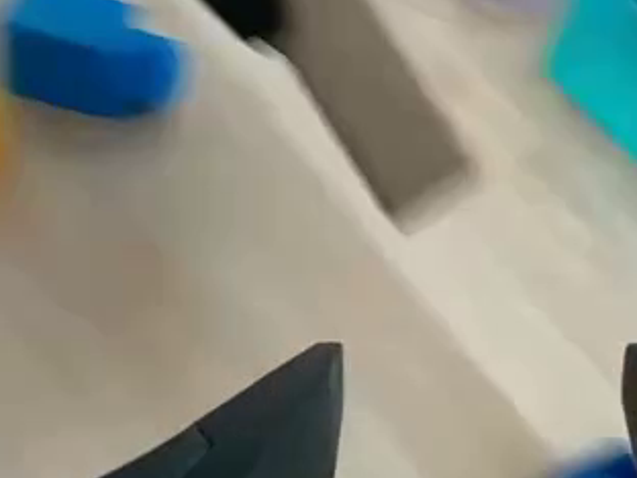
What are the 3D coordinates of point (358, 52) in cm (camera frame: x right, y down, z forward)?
(0.9, -4.0, 14.4)

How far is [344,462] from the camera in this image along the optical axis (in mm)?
207

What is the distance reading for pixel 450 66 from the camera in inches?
14.07

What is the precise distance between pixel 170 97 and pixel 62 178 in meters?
0.051

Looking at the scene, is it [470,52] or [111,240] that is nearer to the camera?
[111,240]

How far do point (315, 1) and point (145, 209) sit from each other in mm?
126

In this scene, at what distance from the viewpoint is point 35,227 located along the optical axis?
23.1 centimetres

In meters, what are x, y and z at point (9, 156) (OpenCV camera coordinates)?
(-0.103, -0.028, 0.245)

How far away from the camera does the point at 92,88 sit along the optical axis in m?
0.255

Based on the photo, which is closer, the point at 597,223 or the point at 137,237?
the point at 137,237

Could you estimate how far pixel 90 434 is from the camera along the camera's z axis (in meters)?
0.195

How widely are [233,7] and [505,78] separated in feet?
0.850

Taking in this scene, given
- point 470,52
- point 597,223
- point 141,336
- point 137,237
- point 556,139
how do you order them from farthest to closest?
point 470,52 → point 556,139 → point 597,223 → point 137,237 → point 141,336

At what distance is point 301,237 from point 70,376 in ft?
0.306

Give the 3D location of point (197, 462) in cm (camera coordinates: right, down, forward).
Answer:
(-1.2, 2.2, 6.9)

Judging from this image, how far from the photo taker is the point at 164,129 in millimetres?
272

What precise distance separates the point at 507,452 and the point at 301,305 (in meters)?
0.089

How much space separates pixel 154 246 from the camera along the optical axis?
0.781 ft

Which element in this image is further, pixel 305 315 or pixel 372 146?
pixel 305 315

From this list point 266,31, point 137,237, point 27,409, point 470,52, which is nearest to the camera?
point 266,31

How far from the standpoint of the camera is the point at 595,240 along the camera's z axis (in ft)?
1.004

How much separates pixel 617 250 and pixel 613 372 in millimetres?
73

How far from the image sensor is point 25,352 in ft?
0.672
